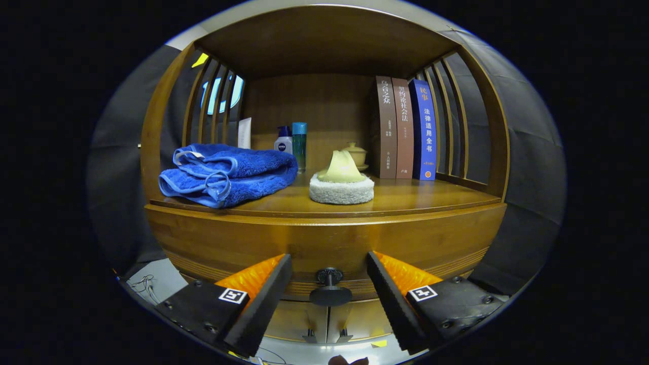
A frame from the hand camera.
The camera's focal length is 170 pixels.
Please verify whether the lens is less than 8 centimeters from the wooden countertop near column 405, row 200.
no

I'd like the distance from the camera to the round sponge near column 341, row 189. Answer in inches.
6.5 inches

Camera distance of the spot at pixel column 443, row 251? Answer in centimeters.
13.6 centimeters

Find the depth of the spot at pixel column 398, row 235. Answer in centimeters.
12.8 centimeters

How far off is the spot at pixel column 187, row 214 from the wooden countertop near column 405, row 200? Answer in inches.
9.3 inches

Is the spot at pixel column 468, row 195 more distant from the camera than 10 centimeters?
yes

